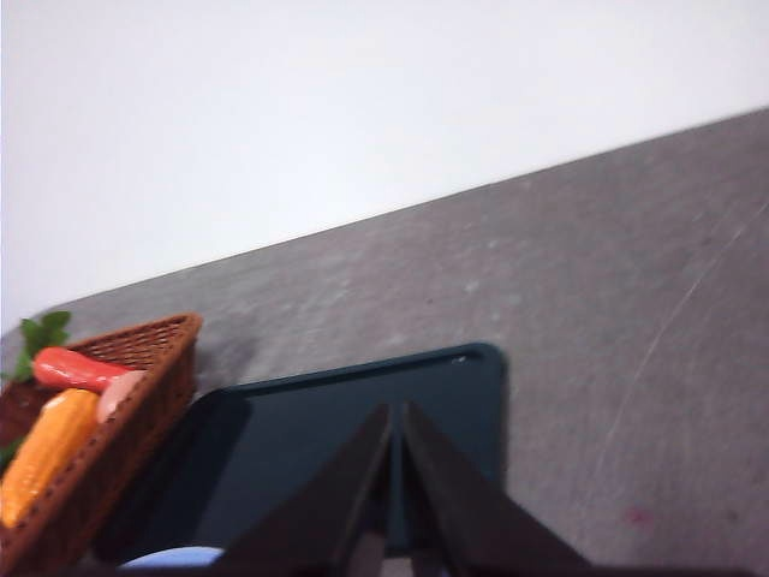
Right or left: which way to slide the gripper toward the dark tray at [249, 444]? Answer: left
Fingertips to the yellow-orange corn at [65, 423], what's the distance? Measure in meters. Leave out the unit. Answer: 0.394
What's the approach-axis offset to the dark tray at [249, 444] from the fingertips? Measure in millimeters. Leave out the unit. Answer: 227
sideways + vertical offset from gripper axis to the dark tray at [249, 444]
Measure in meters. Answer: left by 0.107, down by 0.181
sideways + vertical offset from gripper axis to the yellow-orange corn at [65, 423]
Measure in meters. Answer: left by 0.252, down by 0.176
